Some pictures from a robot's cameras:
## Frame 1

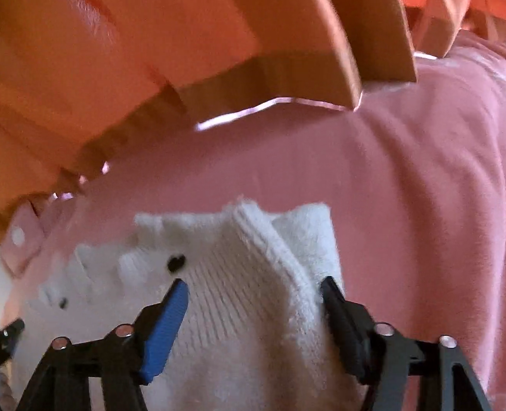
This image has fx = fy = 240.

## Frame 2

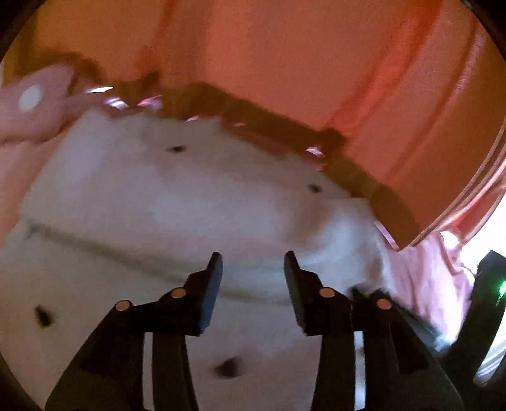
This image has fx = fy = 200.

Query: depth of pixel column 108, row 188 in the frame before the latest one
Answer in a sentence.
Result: The camera sees pixel column 108, row 188 in the frame before the latest one at a depth of 352 mm.
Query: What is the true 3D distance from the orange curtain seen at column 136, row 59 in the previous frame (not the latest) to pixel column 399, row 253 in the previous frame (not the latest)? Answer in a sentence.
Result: The distance from the orange curtain seen at column 136, row 59 in the previous frame (not the latest) to pixel column 399, row 253 in the previous frame (not the latest) is 365 mm.
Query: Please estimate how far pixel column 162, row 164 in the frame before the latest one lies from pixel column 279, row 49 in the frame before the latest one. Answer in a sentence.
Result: Measured point to point, pixel column 162, row 164 in the frame before the latest one and pixel column 279, row 49 in the frame before the latest one are 212 mm apart.
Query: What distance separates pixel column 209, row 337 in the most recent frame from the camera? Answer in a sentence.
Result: The distance between the lens and pixel column 209, row 337 in the most recent frame is 135 mm.
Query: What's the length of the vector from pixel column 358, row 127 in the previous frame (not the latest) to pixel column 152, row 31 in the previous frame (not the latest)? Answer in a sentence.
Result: Measured point to point, pixel column 358, row 127 in the previous frame (not the latest) and pixel column 152, row 31 in the previous frame (not the latest) are 253 mm apart.
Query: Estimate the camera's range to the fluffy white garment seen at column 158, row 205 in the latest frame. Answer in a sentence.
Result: The distance from the camera to the fluffy white garment seen at column 158, row 205 in the latest frame comes out to 183 mm.
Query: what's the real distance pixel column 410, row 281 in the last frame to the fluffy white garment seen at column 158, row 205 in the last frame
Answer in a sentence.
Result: A string stretched from pixel column 410, row 281 in the last frame to the fluffy white garment seen at column 158, row 205 in the last frame would measure 396 mm.
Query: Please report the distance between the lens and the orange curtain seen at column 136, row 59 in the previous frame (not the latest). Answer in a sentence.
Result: Measured from the camera, the orange curtain seen at column 136, row 59 in the previous frame (not the latest) is 257 mm away.
